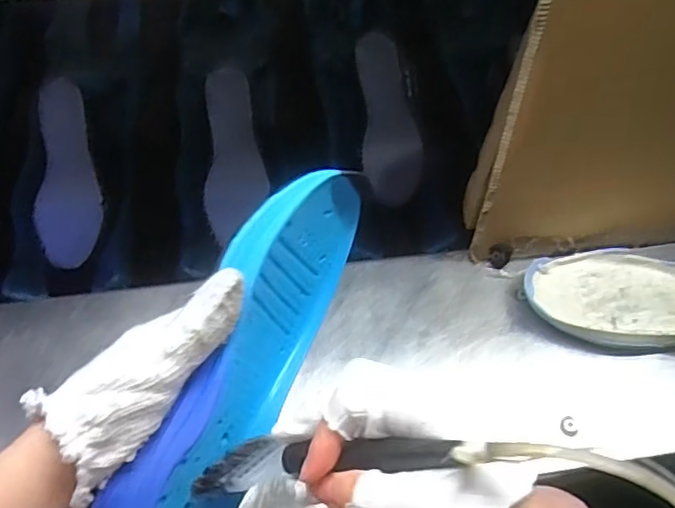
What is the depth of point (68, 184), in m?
0.673
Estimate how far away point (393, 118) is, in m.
0.730
